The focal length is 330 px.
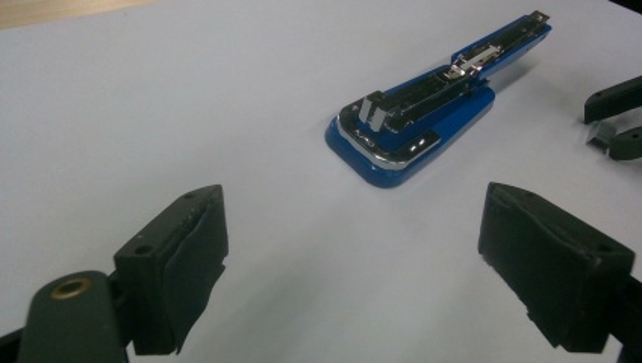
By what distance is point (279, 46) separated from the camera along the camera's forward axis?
0.26 meters

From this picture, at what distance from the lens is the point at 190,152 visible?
18.8 centimetres

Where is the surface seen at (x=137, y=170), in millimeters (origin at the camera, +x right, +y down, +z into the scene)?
(-100, -6, 177)

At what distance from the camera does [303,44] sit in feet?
0.88

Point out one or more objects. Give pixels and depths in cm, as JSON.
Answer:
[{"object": "shiny strip", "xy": [601, 138], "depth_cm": 23.6}]

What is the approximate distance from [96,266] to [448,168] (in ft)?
0.64

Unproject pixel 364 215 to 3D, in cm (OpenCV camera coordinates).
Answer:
(2.3, 1.8, 17.8)

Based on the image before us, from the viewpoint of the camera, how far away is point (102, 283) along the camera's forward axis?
63mm

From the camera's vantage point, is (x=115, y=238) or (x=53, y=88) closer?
(x=115, y=238)

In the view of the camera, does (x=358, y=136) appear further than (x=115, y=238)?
Yes

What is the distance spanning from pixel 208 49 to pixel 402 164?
17.2cm

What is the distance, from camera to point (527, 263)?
0.08 m

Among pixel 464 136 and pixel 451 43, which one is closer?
pixel 464 136

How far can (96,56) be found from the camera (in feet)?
0.75

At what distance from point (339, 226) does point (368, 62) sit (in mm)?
154

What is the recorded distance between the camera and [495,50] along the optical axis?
237 mm

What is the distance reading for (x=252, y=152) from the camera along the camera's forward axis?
194 millimetres

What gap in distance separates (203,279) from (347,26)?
0.902ft
